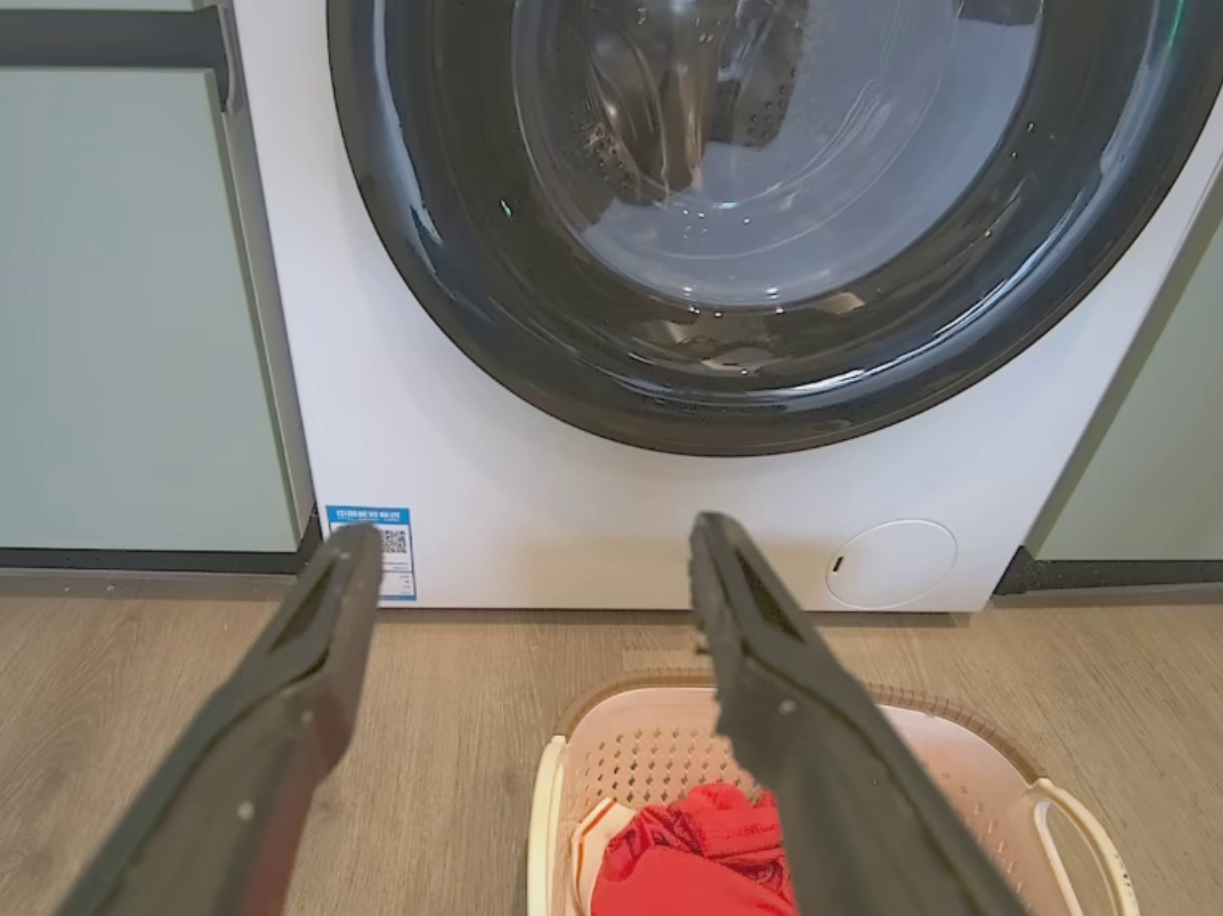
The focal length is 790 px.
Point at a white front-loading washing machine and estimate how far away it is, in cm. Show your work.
Position in the image: (741, 160)
Endpoints: (273, 251), (1179, 251)
Apparent span = 1179 - 273 = 906 px
True span: about 59.3 cm
Depth = focal length * true span / apparent span = 790 * 59.3 / 906 = 51.7 cm
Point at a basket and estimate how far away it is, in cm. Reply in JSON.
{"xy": [634, 750], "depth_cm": 52.6}
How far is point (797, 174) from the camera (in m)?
0.489
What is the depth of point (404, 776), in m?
0.593
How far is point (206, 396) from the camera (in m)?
0.563
